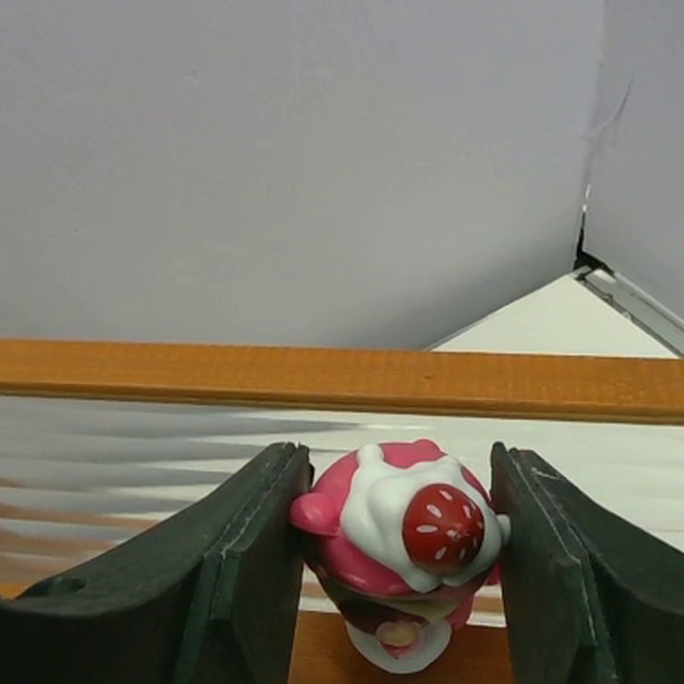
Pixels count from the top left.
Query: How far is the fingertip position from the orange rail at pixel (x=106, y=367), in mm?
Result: The fingertips are 122 mm from the orange rail at pixel (x=106, y=367).
